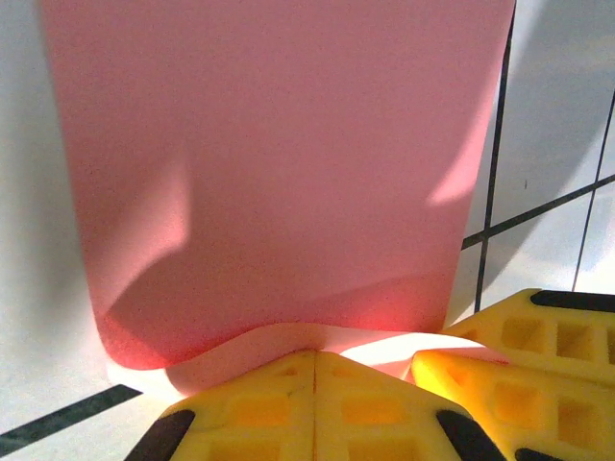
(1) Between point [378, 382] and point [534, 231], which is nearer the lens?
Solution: point [378, 382]
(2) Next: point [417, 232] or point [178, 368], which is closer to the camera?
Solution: point [178, 368]
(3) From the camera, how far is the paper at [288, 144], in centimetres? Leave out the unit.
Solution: 7
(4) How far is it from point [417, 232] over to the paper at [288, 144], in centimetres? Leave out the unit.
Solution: 5
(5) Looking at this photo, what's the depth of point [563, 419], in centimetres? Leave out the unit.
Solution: 9
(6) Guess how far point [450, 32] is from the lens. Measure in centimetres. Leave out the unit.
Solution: 9
